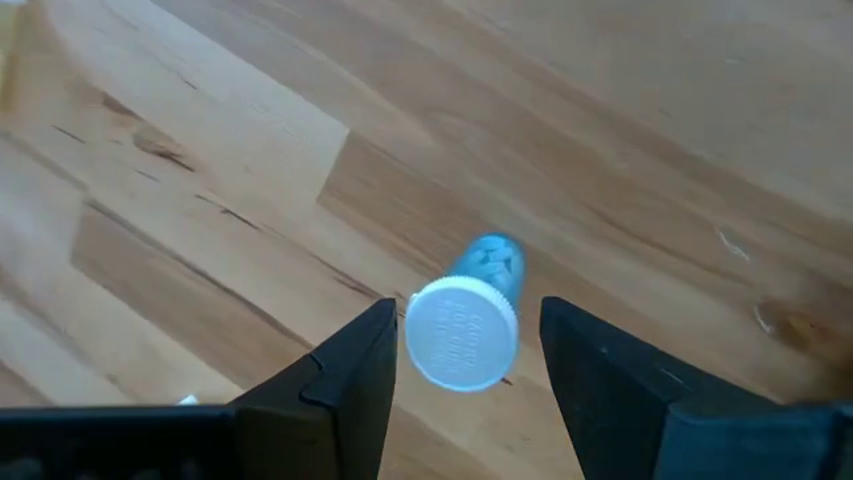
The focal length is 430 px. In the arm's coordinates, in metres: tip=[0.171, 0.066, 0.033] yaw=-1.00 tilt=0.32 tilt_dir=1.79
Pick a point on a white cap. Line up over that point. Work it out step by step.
White cap: pixel (460, 315)
Where the gripper would land: (477, 313)
Offset right in the picture ~ -0.001 m
Offset up in the picture ~ 0.006 m
Picture right, in the arm's axes = (cos(yaw), sin(yaw)) = (cos(-1.00), sin(-1.00)) = (0.540, -0.841)
Picture up, in the arm's axes = (-sin(yaw), cos(yaw)) = (0.841, 0.540)
Move = offset right * picture right + offset up * picture up = -0.001 * (0.540, -0.841) + 0.006 * (0.841, 0.540) = (0.005, 0.004) m
Goal = tip + move = (0.171, 0.066) + (0.005, 0.004) = (0.176, 0.070) m
Distance to move = sqrt(0.005**2 + 0.004**2) = 0.006 m
Lined up to begin with (within 0.02 m)? 0.006 < 0.02, so yes
